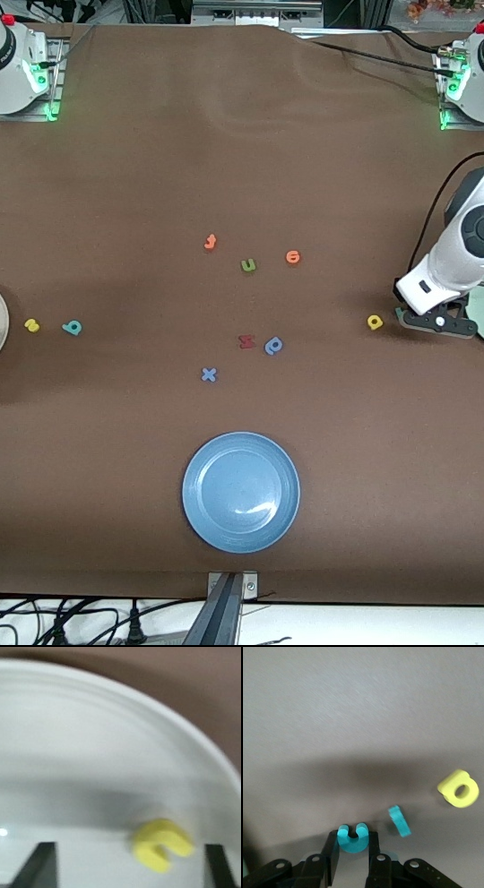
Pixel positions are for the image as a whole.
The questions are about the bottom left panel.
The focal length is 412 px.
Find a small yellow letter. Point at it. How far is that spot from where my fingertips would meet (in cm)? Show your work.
Where the fingertips would meet: at (132, 865), depth ≈ 16.4 cm
Small yellow letter: at (162, 845), depth ≈ 19.7 cm
Forward = object depth - fingertip depth = 19.7 - 16.4 = 3.3 cm
Right of the fingertips ≈ 1.2 cm
Down from the fingertips ≈ 0.2 cm
Distance = sqrt(forward^2 + right^2 + down^2) = sqrt(3.3^2 + 1.2^2 + 0.2^2) = 3.5 cm
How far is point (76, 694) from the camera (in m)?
0.154
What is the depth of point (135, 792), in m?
0.183
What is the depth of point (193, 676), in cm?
16.3
